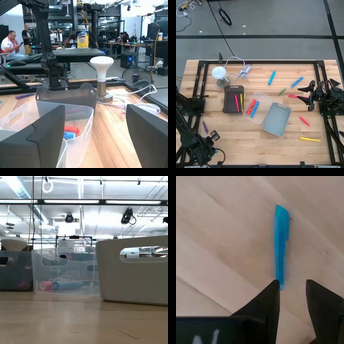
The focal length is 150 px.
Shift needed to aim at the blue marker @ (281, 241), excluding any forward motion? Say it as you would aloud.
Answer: left one centimetre; up two centimetres
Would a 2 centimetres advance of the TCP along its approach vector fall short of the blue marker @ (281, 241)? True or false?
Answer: true
